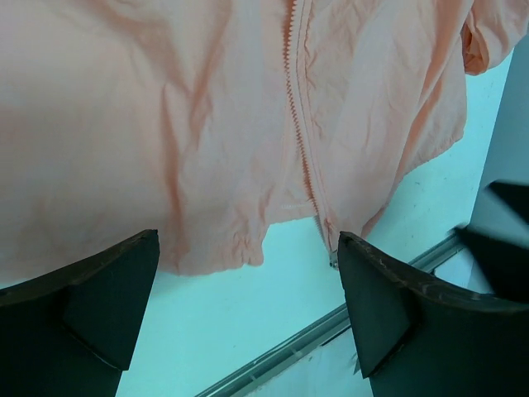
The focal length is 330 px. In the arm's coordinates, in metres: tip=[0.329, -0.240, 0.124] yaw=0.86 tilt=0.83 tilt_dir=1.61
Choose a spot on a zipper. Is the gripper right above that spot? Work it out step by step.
Zipper: pixel (294, 26)
Going straight down, the gripper lands at: (161, 186)
Error right in the picture ~ 0.117 m
Error up in the picture ~ 0.108 m
Picture right, in the arm's axes = (cos(yaw), sin(yaw)) = (cos(0.86), sin(0.86)) = (0.652, 0.758)
Picture up, in the arm's axes = (-sin(yaw), cos(yaw)) = (-0.758, 0.652)
Move = error right * picture right + error up * picture up = 0.117 * (0.652, 0.758) + 0.108 * (-0.758, 0.652) = (-0.006, 0.159) m
New position = tip + move = (0.329, -0.240) + (-0.006, 0.159) = (0.323, -0.081) m
Length of the move = sqrt((-0.006)**2 + 0.159**2) = 0.159 m
Lined up (within 0.02 m)? 0.159 >= 0.02, so no
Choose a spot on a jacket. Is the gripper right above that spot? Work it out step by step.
Jacket: pixel (204, 121)
Going straight down, the gripper lands at: (161, 186)
Error right in the picture ~ 0.038 m
Error up in the picture ~ 0.040 m
Picture right, in the arm's axes = (cos(yaw), sin(yaw)) = (cos(0.86), sin(0.86)) = (0.652, 0.758)
Picture up, in the arm's axes = (-sin(yaw), cos(yaw)) = (-0.758, 0.652)
Move = error right * picture right + error up * picture up = 0.038 * (0.652, 0.758) + 0.040 * (-0.758, 0.652) = (-0.006, 0.055) m
New position = tip + move = (0.329, -0.240) + (-0.006, 0.055) = (0.323, -0.185) m
Length of the move = sqrt((-0.006)**2 + 0.055**2) = 0.055 m
Lined up (within 0.02 m)? 0.055 >= 0.02, so no
